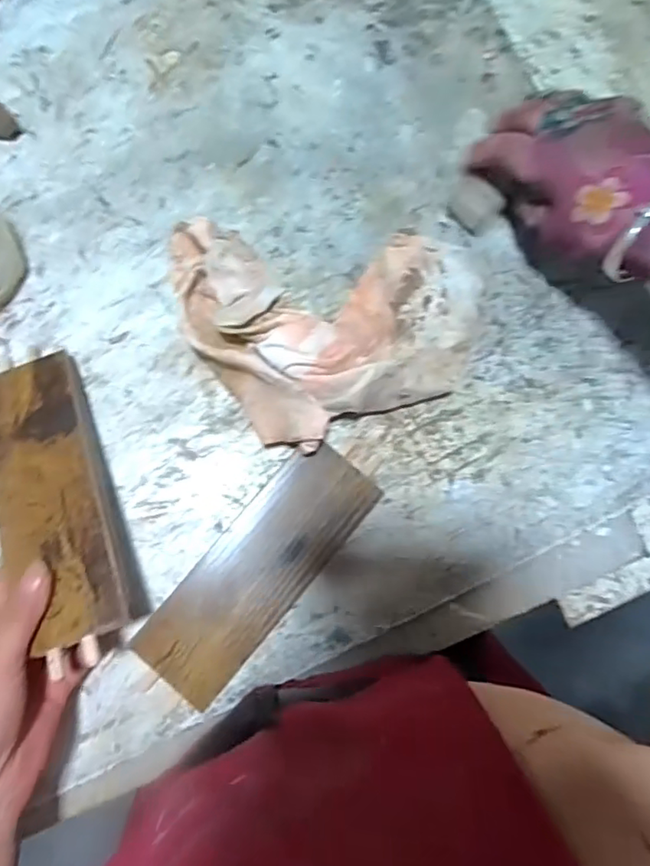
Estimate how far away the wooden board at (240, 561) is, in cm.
38.1
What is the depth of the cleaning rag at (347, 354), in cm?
38.4
